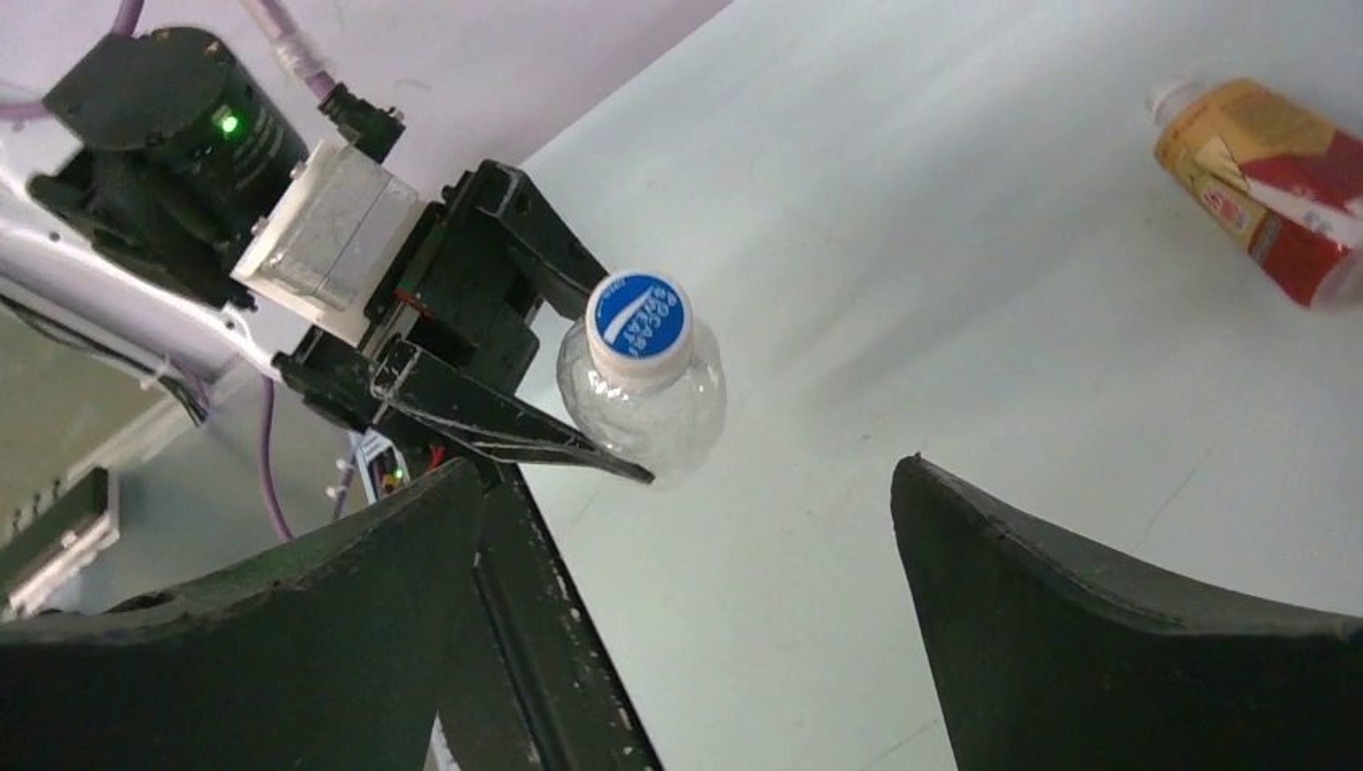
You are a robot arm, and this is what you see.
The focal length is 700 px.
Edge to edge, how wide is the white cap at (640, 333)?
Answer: 2.8 centimetres.
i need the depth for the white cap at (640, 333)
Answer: 18.7 centimetres.
